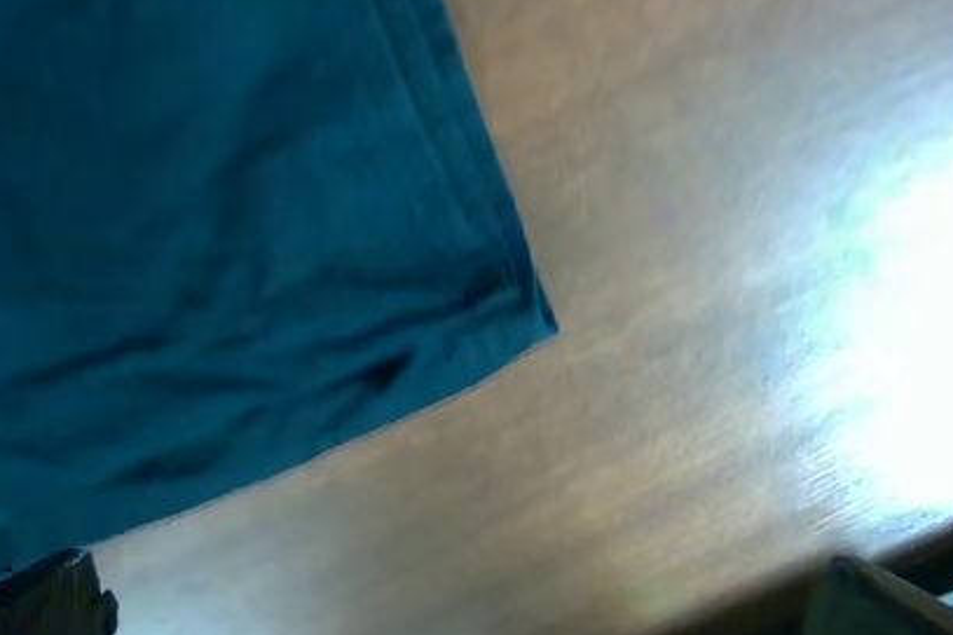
**gap between jaw tips and the cloth at (120, 251)? No need to be exact.**
23 centimetres

